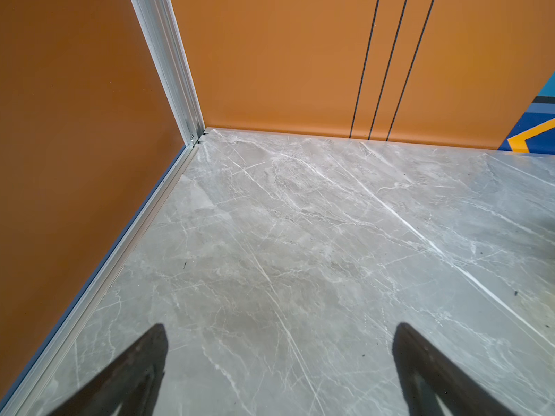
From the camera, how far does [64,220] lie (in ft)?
0.968

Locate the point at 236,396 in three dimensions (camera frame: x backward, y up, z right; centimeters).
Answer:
(-21.0, -15.6, -3.6)

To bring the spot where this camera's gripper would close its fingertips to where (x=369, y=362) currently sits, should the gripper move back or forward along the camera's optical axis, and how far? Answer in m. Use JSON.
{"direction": "forward", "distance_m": 0.123}

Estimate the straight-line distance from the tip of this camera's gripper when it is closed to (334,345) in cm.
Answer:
16.4

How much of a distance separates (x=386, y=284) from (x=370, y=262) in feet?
0.092

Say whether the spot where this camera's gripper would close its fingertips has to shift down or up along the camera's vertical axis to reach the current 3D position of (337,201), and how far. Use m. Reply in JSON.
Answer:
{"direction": "up", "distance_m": 0.059}

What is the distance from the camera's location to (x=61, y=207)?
290 millimetres

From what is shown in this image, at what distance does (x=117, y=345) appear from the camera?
0.793ft

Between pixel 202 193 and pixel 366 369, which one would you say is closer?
pixel 366 369

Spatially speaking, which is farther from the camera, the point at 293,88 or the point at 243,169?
the point at 293,88

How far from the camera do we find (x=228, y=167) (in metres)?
0.406

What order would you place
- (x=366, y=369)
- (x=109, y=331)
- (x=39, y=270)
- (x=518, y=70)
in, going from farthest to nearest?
(x=518, y=70), (x=39, y=270), (x=109, y=331), (x=366, y=369)

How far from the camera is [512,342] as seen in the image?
0.221 meters

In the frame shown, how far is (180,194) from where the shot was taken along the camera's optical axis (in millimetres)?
371

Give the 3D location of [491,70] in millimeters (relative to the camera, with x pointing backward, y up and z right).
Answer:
(-353, 203, 339)

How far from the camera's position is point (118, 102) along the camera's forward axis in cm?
34.5

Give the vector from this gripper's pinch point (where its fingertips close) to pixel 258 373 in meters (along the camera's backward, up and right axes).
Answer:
(-0.124, -0.095, -0.020)

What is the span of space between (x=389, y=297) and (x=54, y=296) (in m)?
0.395

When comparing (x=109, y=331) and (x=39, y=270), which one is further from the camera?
(x=39, y=270)

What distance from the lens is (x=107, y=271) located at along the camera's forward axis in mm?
348

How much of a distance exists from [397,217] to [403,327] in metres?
0.260

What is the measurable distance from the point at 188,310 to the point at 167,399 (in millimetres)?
72

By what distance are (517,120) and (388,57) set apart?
256mm

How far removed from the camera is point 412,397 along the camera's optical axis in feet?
0.275

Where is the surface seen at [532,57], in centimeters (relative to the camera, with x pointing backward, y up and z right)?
(-33.1, 21.0, 38.1)

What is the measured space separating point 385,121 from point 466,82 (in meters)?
0.132

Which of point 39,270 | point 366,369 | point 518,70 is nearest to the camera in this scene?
point 366,369
